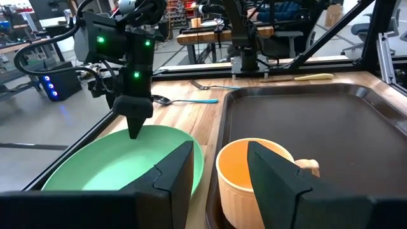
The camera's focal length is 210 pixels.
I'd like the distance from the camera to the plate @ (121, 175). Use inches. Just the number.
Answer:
14.5
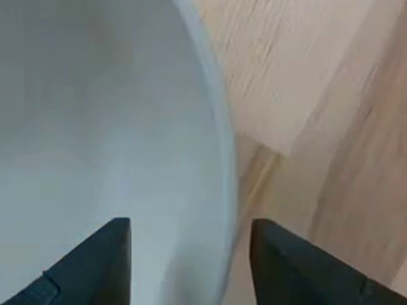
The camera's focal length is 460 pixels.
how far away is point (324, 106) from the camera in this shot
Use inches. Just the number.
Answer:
6.4
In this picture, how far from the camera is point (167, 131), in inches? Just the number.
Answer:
4.7
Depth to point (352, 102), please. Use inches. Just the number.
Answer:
6.4
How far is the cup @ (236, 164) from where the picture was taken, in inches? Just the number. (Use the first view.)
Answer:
10.6
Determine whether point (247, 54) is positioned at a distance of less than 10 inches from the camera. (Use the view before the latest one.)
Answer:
No
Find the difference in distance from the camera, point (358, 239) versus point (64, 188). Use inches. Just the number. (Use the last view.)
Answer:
0.9
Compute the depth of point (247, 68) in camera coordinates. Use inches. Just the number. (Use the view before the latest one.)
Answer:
28.1
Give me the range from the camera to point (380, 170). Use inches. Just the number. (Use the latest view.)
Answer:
6.5
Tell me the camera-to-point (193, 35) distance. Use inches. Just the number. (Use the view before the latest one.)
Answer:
67.2
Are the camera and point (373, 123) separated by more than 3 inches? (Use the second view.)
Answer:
Yes
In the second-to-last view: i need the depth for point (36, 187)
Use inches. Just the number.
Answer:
13.9
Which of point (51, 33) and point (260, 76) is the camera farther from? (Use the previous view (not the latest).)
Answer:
point (51, 33)
